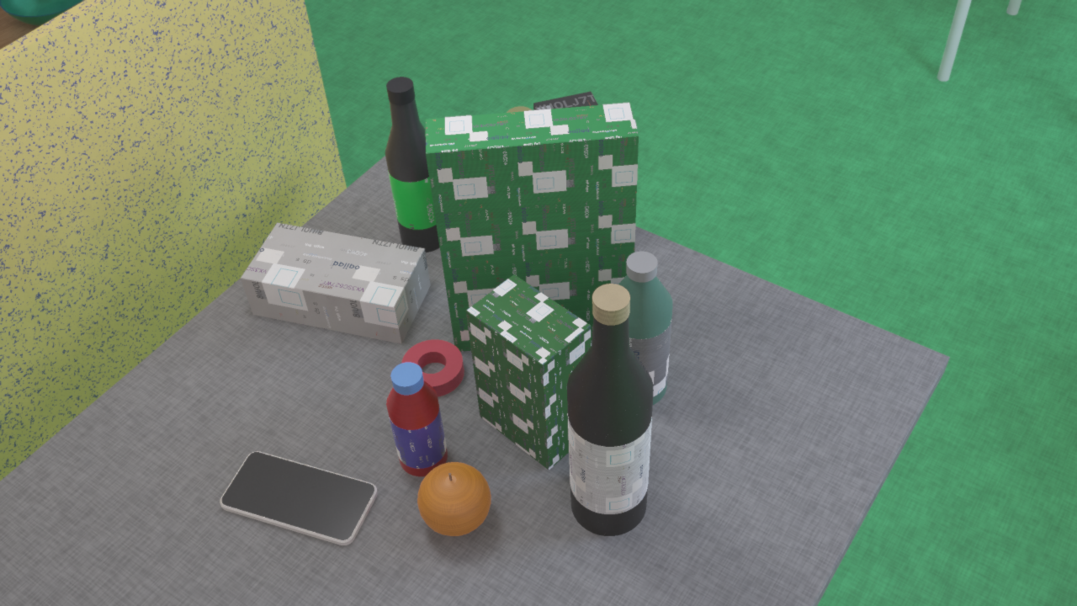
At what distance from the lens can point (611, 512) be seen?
3.329 feet

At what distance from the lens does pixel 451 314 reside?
1.171 m

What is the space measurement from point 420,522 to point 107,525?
31.8 centimetres

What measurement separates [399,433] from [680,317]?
0.371 metres

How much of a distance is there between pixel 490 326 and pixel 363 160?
1592mm

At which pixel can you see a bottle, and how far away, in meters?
(410, 168), 1.233 meters

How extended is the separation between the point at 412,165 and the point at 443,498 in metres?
0.411

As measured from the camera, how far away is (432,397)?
41.10 inches

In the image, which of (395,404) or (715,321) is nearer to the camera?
(395,404)

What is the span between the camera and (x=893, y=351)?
1192 mm

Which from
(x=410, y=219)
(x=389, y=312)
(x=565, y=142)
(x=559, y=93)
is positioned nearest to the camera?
(x=565, y=142)

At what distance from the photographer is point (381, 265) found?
4.032ft

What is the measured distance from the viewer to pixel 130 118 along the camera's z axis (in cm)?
130.0

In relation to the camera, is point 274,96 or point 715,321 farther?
point 274,96

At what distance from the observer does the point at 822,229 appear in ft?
7.527

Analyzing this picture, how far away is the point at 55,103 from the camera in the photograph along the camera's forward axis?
47.38 inches

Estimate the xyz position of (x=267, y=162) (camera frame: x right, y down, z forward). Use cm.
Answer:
(-39.0, -20.1, 153.6)

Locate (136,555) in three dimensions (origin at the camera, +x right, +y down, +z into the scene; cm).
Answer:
(-39.6, 25.0, 105.4)
